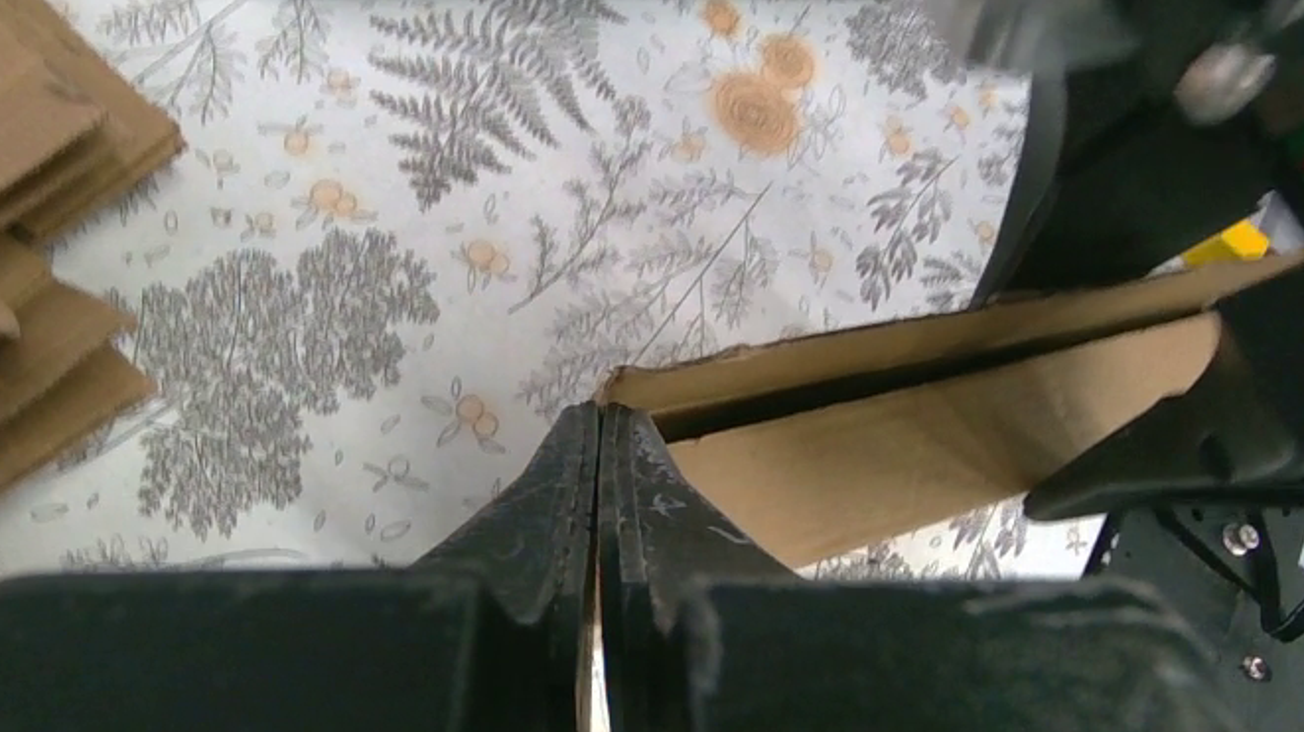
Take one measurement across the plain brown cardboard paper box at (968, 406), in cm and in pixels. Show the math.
Physical span: about 4.2 cm
Endpoints: (953, 317), (985, 504)
Span in the image = sqrt((985 - 953)^2 + (504 - 317)^2) = 190 px
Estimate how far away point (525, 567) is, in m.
0.077
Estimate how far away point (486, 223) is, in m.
0.327
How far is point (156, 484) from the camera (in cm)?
25.7
